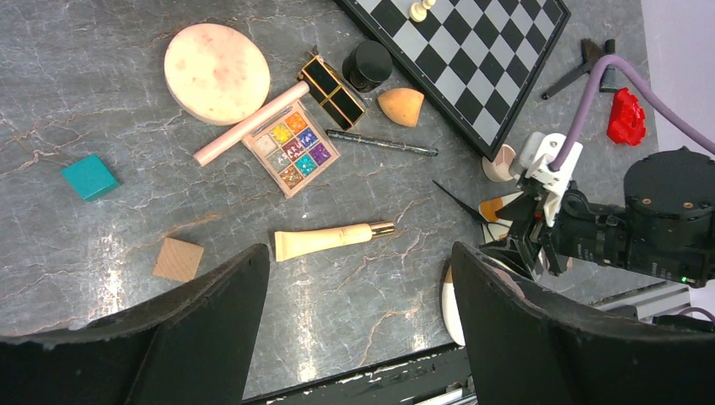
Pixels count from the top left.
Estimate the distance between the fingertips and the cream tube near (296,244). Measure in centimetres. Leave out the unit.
20.4
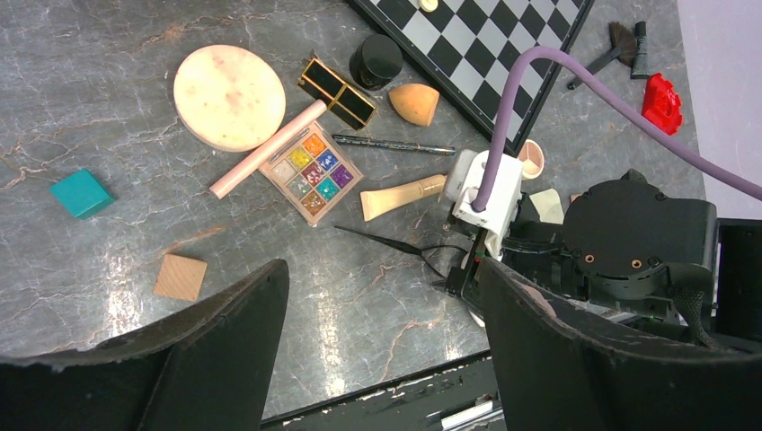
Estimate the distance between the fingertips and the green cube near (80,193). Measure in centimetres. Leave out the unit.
24.0
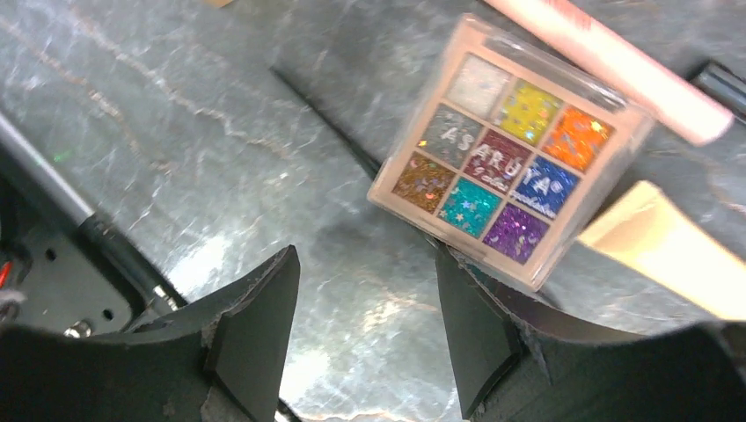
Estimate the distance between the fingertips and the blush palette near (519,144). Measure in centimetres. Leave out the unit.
6.9
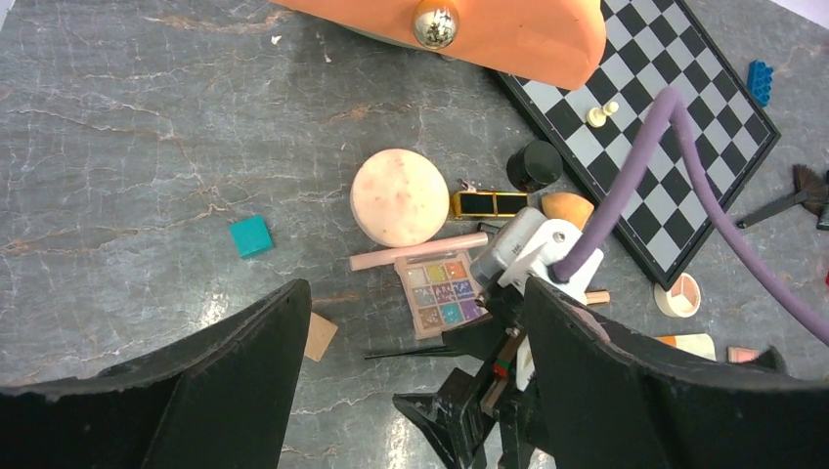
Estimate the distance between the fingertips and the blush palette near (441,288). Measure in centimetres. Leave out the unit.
22.7
